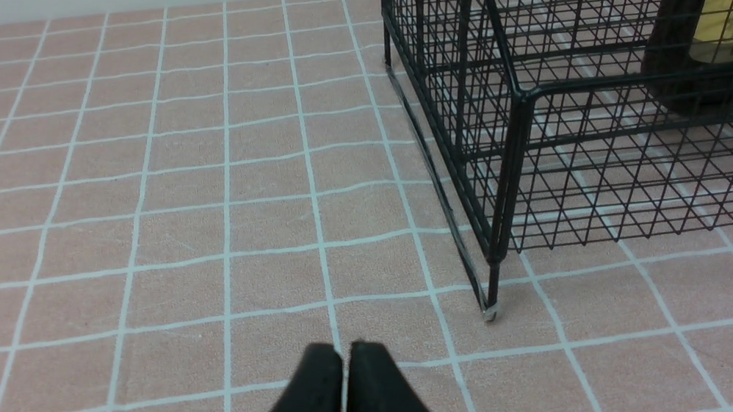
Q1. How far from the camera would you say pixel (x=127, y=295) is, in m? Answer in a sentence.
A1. Relative to the camera, pixel (x=127, y=295) sits at a depth of 0.32 m.

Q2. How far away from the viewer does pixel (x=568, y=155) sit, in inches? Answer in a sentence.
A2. The range from the camera to pixel (x=568, y=155) is 15 in.

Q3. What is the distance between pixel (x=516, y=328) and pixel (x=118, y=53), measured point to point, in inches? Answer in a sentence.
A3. Pixel (x=118, y=53) lies at a distance from pixel (x=516, y=328) of about 15 in.

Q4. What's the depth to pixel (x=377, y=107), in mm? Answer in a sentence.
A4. In this image, the depth of pixel (x=377, y=107) is roughly 439 mm.

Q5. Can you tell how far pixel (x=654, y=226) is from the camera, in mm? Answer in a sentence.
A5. Relative to the camera, pixel (x=654, y=226) sits at a depth of 348 mm.

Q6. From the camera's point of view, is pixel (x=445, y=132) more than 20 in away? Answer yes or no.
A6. No

